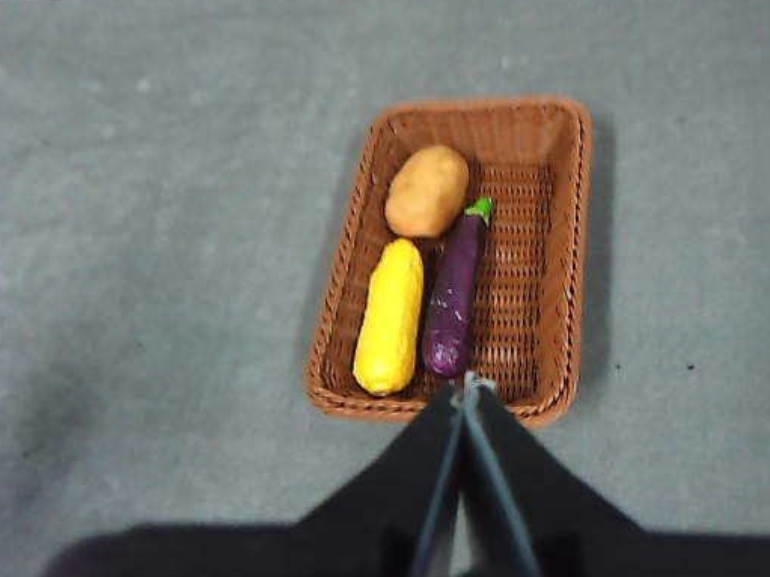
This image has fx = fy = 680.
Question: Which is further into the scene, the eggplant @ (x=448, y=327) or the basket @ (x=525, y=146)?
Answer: The basket.

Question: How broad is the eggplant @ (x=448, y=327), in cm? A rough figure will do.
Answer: ~3 centimeters.

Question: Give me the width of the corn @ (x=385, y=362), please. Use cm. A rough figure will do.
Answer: ~4 centimeters.

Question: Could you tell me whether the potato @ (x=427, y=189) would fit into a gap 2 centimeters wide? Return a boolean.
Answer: False

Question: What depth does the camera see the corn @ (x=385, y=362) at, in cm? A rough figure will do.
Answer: ~48 centimeters.

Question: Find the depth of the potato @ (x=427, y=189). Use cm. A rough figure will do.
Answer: ~54 centimeters.

